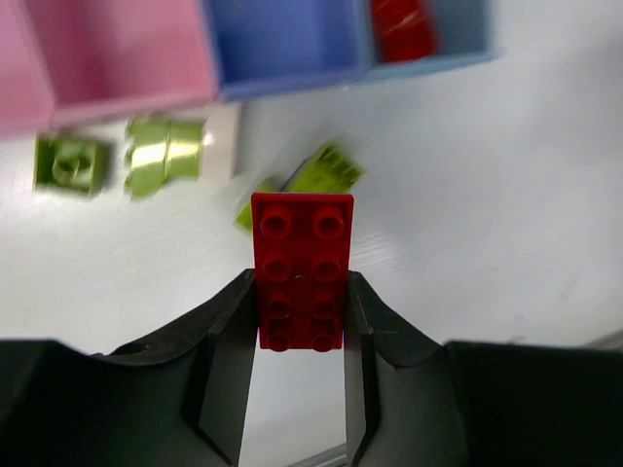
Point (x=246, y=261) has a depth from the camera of two hundred eighty-three millimetres.
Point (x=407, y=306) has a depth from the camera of three hundred twenty-two millimetres.
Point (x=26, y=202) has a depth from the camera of two hundred forty-three millimetres.
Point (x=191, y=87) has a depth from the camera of two hundred forty-one millimetres.
